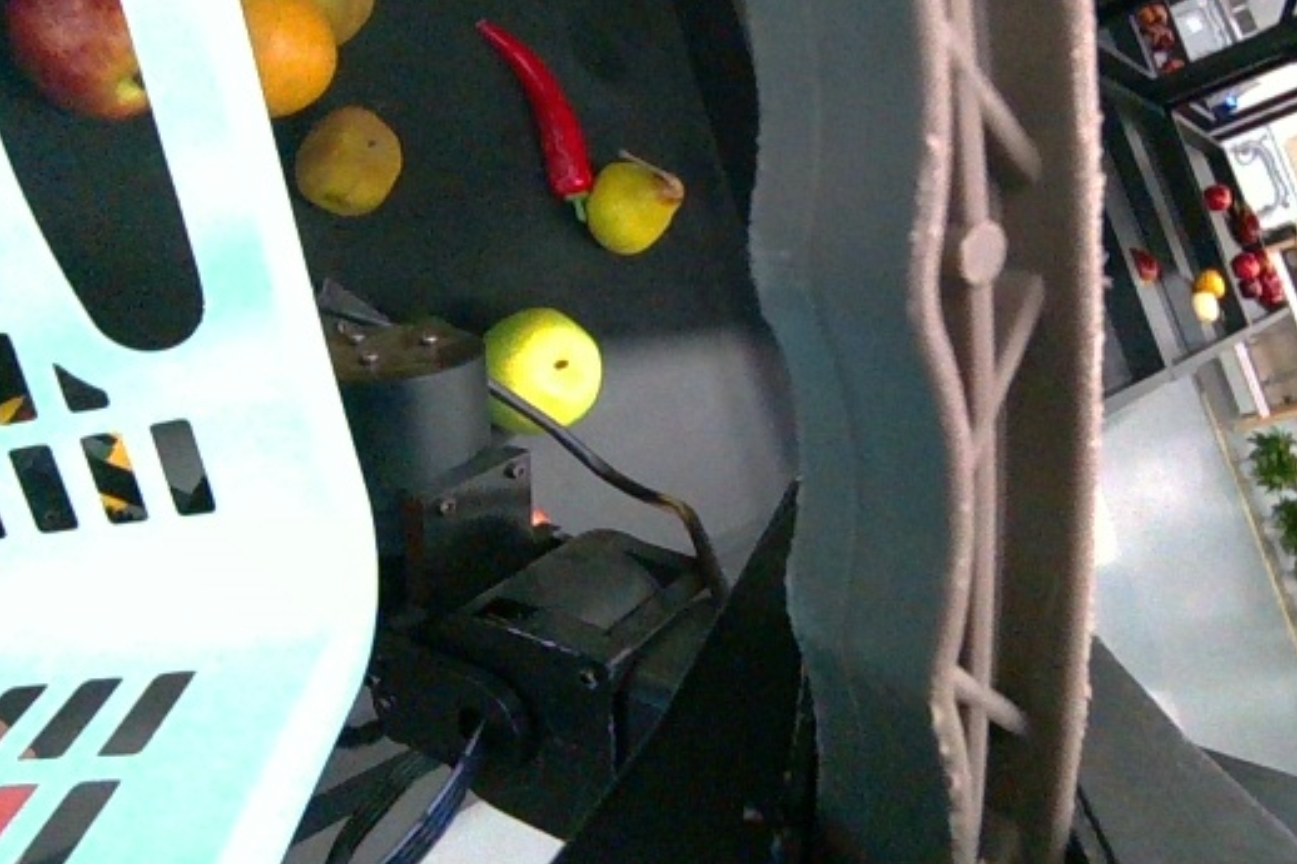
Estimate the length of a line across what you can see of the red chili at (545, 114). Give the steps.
Actual size ≈ 13.5 cm
Opposite edges: (506, 30), (585, 198)
Apparent size = √((585 − 506)² + (198 − 30)²) = 186 px
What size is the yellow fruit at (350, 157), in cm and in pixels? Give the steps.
Actual size ≈ 6.1 cm
Opposite edges: (325, 209), (373, 113)
Apparent size = √((373 − 325)² + (209 − 113)²) = 107 px
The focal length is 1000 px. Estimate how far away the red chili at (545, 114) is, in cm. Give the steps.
Distance = focal length × actual size ÷ apparent size = 1000 × 13.5 ÷ 186 = 72.6 cm
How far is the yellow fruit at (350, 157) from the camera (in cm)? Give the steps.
Distance = focal length × actual size ÷ apparent size = 1000 × 6.1 ÷ 107 = 57.0 cm
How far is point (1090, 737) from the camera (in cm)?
6.9
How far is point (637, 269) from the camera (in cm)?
77.8
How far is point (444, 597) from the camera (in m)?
0.27
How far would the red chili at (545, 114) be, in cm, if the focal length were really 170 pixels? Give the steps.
Distance = focal length × actual size ÷ apparent size = 170 × 13.5 ÷ 186 = 12.3 cm
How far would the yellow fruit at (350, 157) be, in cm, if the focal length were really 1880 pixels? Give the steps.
Distance = focal length × actual size ÷ apparent size = 1880 × 6.1 ÷ 107 = 107.2 cm
